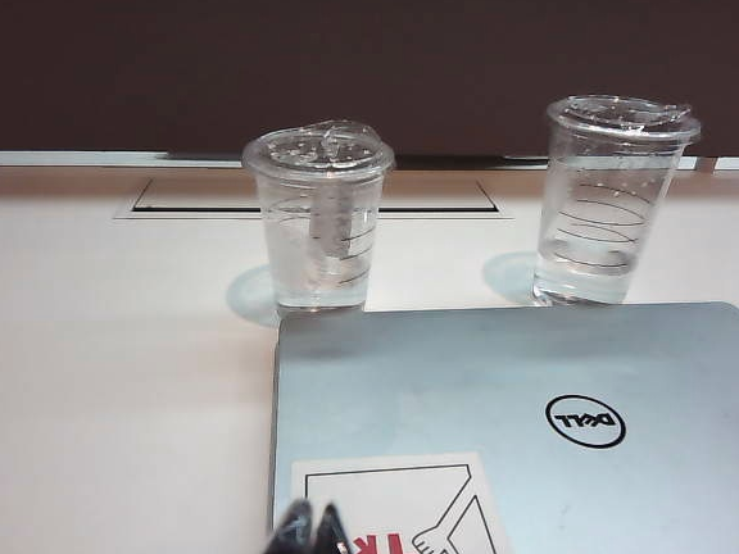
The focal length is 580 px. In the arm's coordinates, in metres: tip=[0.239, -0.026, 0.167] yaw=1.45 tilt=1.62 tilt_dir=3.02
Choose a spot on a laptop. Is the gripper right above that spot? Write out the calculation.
Laptop: at (503, 381)
Spot straight below the gripper: below the image
Offset right in the image ≈ 0.087 m
Offset up in the image ≈ 0.214 m
Image right, in the arm's axes = (cos(yaw), sin(yaw)) = (cos(1.45), sin(1.45)) = (0.121, 0.993)
Image up, in the arm's axes = (-sin(yaw), cos(yaw)) = (-0.993, 0.121)
Move = offset right · image right + offset up · image up = 0.087 · (0.121, 0.993) + 0.214 · (-0.993, 0.121) = (-0.202, 0.112) m
New position = tip + move = (0.239, -0.026) + (-0.202, 0.112) = (0.037, 0.086) m
Length of the move = √((-0.202)² + 0.112²) = 0.231 m
Lined up (within 0.02 m)? 0.231 ≥ 0.02, so no
